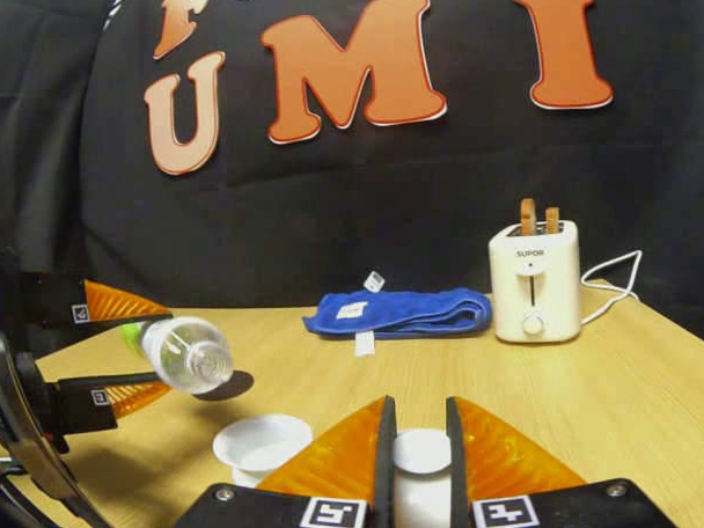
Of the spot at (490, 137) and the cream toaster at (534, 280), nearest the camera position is the cream toaster at (534, 280).
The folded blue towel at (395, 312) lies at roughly 60 cm from the camera.
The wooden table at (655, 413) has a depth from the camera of 22 cm.
